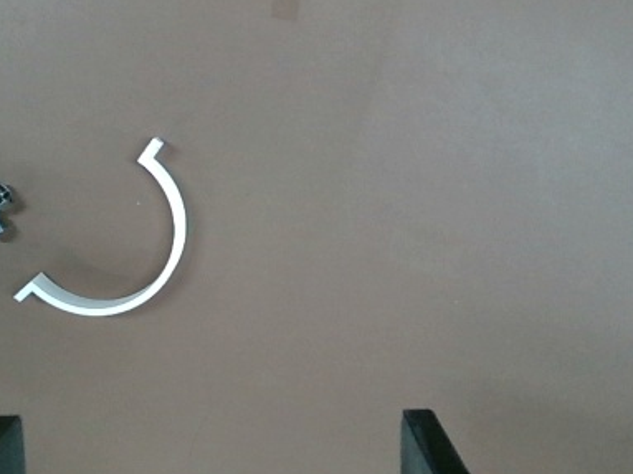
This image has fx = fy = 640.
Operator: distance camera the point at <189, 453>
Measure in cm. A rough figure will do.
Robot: It's roughly 62 centimetres from the lens.
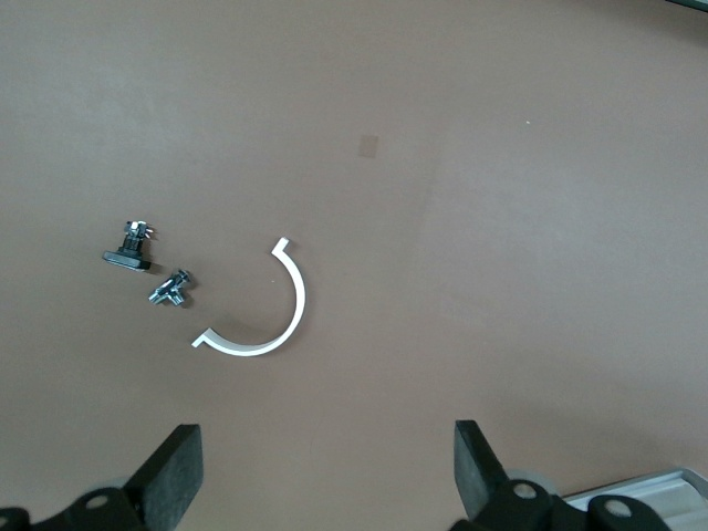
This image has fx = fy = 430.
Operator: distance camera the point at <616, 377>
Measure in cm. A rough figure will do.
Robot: It's roughly 60 centimetres from the lens.
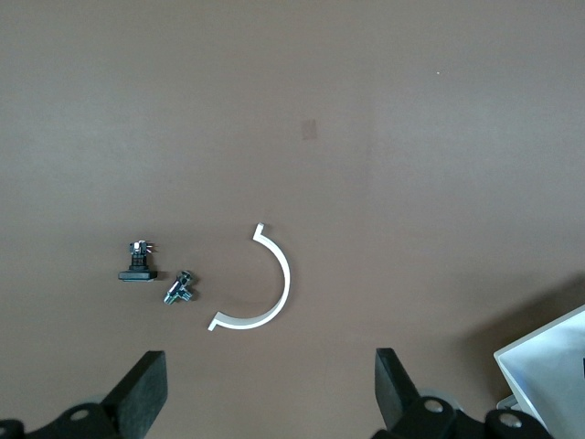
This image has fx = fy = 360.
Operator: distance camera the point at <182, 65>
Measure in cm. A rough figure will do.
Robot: It's roughly 54 centimetres from the lens.
